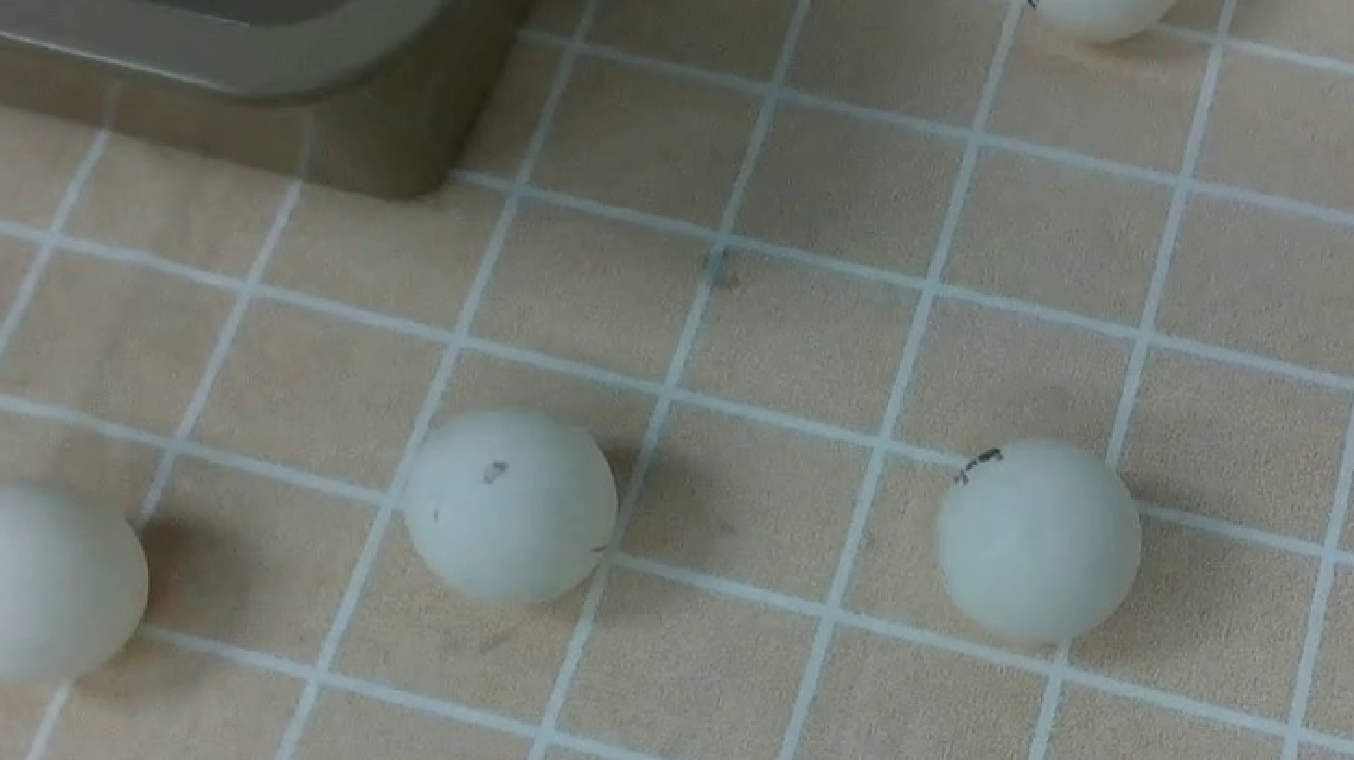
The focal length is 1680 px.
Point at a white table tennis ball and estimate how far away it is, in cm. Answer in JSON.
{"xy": [1037, 523], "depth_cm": 30.9}
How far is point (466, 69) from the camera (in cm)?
35.9
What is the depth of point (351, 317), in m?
0.367
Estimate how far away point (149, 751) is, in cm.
33.4
